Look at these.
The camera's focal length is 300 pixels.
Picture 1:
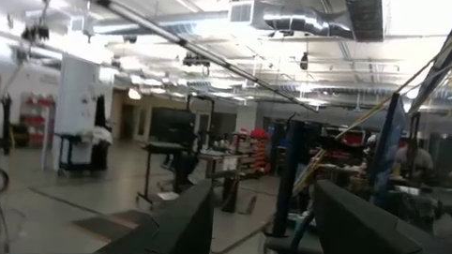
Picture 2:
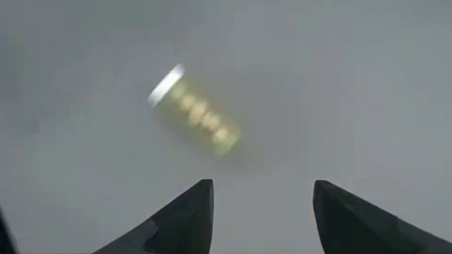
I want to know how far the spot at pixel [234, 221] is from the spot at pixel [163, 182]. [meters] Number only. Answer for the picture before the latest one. 1.72
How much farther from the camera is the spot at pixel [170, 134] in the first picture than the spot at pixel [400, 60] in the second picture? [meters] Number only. 4.24
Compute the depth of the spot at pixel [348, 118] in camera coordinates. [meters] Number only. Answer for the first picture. 5.62
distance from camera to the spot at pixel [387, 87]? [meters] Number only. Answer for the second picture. 0.23
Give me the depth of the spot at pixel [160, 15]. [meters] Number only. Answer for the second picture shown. 0.23
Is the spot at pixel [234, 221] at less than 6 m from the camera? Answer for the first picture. Yes.
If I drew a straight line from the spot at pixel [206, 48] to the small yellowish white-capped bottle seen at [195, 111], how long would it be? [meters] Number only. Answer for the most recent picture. 0.05
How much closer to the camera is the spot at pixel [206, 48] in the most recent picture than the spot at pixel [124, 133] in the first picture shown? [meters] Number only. 5.65
